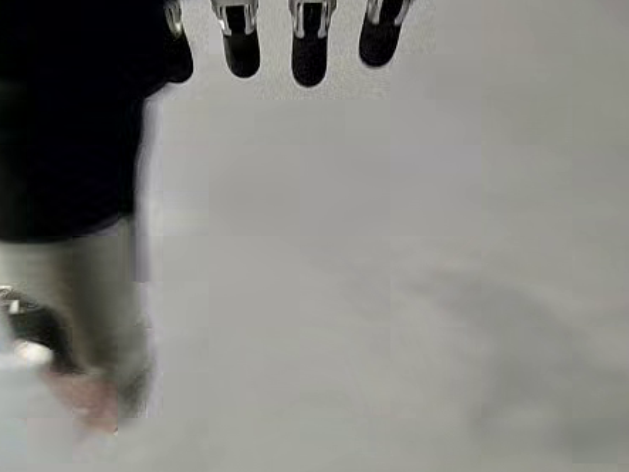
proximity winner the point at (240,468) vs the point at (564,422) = point at (240,468)
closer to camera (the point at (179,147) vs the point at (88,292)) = point at (88,292)
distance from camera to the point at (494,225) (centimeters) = 51.8
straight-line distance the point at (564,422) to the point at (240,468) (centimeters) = 32.9
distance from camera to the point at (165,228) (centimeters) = 39.6
